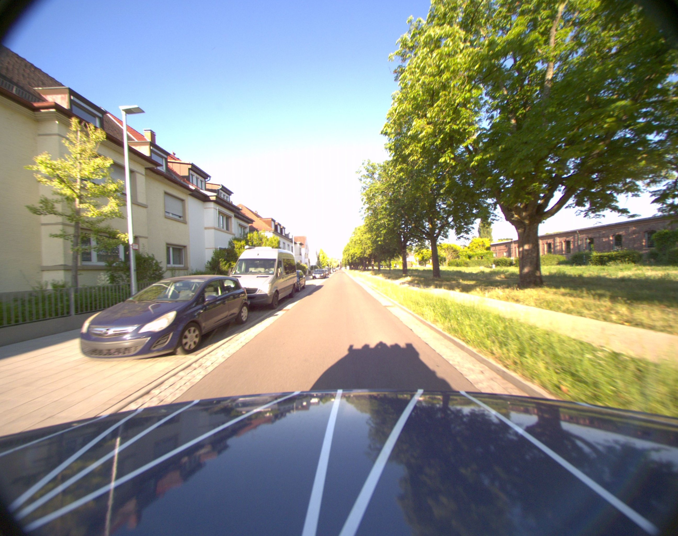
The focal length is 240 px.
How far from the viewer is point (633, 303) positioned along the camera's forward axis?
20.0ft

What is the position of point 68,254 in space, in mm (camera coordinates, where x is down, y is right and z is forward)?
(-524, -8671, 7602)

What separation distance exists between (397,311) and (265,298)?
15.9 ft

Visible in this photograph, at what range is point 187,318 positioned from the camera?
461cm

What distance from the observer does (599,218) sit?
40.3 feet

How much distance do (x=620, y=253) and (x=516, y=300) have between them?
103ft

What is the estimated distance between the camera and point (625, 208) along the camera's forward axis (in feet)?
33.5

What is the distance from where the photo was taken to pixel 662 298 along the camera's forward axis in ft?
21.3

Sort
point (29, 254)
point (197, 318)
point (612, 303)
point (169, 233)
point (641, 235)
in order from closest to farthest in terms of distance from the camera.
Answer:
1. point (197, 318)
2. point (612, 303)
3. point (29, 254)
4. point (169, 233)
5. point (641, 235)

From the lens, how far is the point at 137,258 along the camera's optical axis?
9.61m

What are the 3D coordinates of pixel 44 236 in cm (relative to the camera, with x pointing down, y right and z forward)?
(-116, -1004, 807)

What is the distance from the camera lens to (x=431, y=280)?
58.1 feet

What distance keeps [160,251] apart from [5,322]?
29.7 feet

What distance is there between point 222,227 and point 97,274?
451 inches

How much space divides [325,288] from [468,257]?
192 ft

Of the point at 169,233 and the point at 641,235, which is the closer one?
the point at 169,233

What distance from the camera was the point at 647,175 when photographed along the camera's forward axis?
9.57 meters

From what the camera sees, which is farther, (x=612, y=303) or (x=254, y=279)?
(x=254, y=279)

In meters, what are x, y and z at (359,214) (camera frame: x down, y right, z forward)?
(-5.09, 1.74, 21.67)

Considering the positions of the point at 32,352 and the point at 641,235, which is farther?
the point at 641,235

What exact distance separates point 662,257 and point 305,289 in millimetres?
36276

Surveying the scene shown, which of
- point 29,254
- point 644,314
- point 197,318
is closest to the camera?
point 197,318

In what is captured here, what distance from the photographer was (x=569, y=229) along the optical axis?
4726cm
